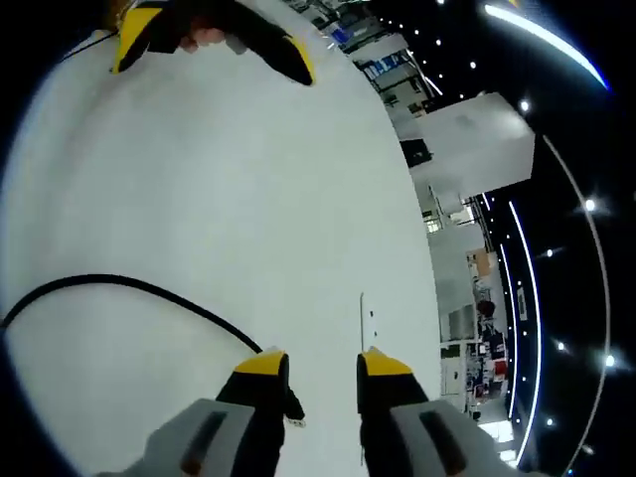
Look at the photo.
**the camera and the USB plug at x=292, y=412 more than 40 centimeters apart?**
No.

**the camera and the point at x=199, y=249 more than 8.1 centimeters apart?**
Yes.

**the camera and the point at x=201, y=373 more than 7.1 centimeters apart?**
Yes.

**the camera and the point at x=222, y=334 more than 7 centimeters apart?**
Yes.

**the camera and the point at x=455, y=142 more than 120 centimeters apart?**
Yes.

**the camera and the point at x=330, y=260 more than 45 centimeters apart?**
No.

